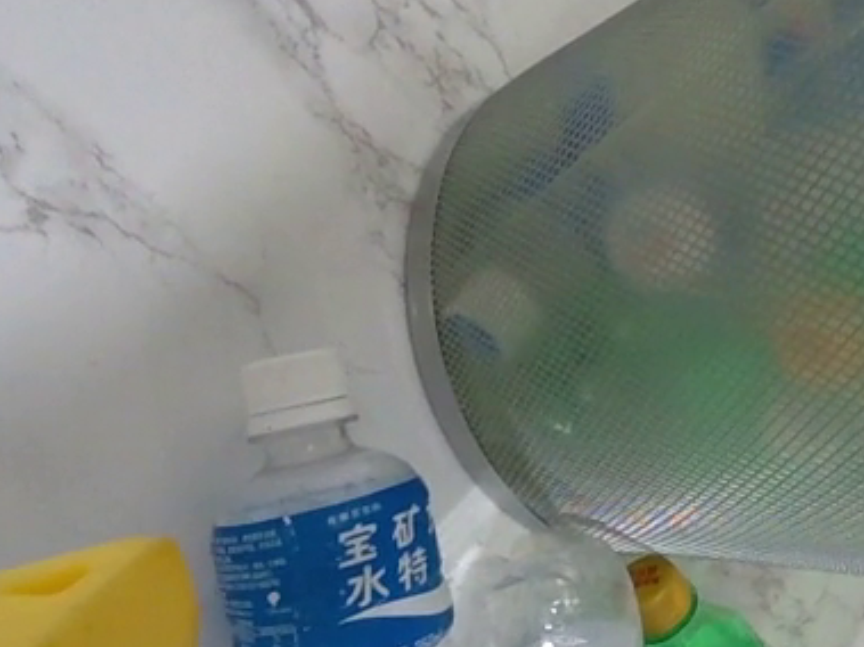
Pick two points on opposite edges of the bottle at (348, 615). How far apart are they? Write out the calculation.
Physical size ≈ 6.1 cm
Edge pixels: (234, 639), (451, 594)
Size in the image = √((451 − 234)² + (639 − 594)²) = 222 px
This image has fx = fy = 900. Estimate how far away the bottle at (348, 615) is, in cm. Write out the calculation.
Distance = focal length × physical size / size in the image = 900 × 6.1 / 222 = 24.7 cm
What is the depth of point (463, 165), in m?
0.328
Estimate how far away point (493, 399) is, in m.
0.312
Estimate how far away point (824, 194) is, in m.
0.208
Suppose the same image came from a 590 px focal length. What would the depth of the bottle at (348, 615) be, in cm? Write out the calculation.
Distance = focal length × physical size / size in the image = 590 × 6.1 / 222 = 16.2 cm
